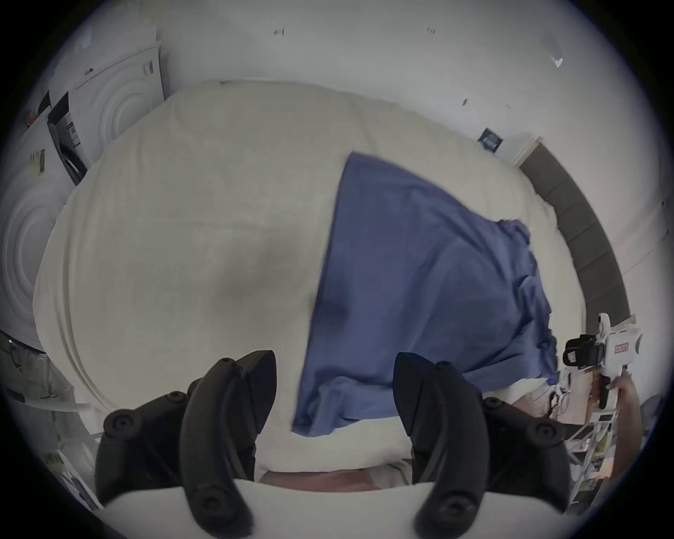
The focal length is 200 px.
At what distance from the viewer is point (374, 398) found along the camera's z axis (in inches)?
7.76

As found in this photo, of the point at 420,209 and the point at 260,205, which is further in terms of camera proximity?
the point at 420,209

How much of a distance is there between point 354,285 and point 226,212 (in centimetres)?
21.3

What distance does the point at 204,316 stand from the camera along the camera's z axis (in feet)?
0.64

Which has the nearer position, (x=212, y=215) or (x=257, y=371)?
(x=257, y=371)

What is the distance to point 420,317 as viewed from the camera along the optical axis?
0.824 ft

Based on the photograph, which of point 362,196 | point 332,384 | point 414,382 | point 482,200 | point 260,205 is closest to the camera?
point 414,382

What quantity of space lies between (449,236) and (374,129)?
382 mm

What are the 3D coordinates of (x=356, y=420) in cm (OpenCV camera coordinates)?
(2.2, 17.5, 18.9)

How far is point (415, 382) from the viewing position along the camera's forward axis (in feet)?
0.27

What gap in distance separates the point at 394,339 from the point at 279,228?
0.21 meters

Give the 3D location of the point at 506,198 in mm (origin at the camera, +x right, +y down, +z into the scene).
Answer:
(606, -258, 516)

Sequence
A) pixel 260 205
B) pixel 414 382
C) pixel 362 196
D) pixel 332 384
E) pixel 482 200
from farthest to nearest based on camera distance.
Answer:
pixel 482 200 → pixel 362 196 → pixel 260 205 → pixel 332 384 → pixel 414 382

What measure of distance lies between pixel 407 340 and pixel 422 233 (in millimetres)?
178

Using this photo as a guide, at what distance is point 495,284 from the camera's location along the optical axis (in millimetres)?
307

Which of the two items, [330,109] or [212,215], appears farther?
[330,109]

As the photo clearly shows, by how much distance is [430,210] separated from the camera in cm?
33.5

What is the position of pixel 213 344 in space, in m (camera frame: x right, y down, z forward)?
(-0.140, 0.083, 0.186)

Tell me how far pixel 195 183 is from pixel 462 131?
4.236ft

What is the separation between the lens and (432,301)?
26.3cm

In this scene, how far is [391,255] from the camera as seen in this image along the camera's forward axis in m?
0.28

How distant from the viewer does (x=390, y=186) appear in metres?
0.34

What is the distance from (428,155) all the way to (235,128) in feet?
1.69
